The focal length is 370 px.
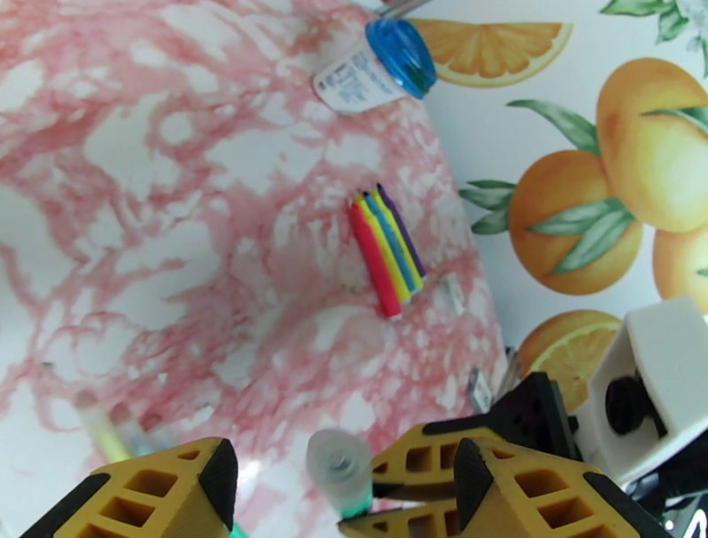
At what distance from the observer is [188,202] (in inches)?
9.23

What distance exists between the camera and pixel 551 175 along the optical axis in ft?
1.86

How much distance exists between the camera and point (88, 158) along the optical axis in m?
0.18

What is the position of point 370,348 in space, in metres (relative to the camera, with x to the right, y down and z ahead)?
(0.023, 0.070, 0.351)

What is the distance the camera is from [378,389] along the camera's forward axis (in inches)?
13.64

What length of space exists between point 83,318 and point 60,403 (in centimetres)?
5.1

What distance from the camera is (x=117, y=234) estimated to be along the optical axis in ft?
0.63

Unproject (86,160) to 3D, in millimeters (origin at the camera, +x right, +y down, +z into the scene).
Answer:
(-159, -69, 178)

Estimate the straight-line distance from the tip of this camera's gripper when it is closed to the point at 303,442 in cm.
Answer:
19.8

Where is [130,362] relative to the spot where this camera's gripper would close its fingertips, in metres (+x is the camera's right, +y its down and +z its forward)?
(-0.126, 0.003, 0.094)

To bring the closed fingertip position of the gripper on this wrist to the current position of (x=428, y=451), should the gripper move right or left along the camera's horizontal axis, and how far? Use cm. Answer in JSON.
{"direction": "right", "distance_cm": 2.9}

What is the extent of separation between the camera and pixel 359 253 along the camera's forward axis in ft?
1.21

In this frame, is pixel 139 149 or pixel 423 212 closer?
pixel 139 149

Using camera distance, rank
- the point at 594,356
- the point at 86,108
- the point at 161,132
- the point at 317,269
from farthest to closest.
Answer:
1. the point at 594,356
2. the point at 317,269
3. the point at 161,132
4. the point at 86,108

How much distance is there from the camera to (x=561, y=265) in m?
0.61

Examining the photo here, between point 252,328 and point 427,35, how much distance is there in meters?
0.64

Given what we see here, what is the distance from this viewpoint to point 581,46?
442 mm

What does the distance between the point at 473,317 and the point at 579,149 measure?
0.35 m

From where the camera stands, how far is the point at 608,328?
22.88 inches

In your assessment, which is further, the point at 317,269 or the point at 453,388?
the point at 453,388

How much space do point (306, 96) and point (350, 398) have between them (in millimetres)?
295

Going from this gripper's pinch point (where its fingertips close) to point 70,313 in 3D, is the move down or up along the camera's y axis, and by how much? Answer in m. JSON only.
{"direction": "up", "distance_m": 0.026}

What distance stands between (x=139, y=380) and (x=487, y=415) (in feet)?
0.60

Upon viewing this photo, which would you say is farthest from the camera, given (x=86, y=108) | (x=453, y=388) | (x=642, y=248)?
(x=642, y=248)

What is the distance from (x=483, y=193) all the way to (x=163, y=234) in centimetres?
58.5

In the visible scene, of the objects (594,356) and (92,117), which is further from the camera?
(594,356)

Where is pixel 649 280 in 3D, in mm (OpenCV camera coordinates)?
(552, 12, 505)
